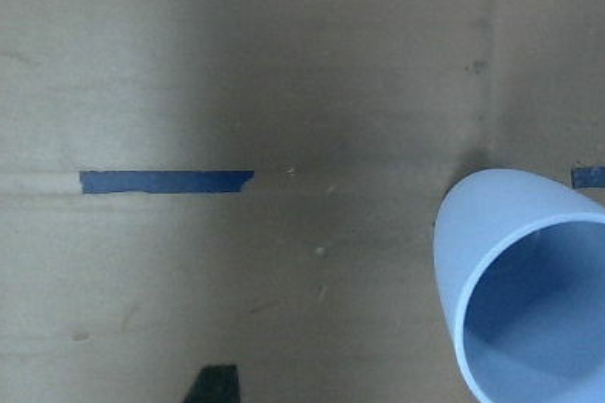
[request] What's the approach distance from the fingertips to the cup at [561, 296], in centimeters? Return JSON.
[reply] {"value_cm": 14.8}
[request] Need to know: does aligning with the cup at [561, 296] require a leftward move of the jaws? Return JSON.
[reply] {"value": false}
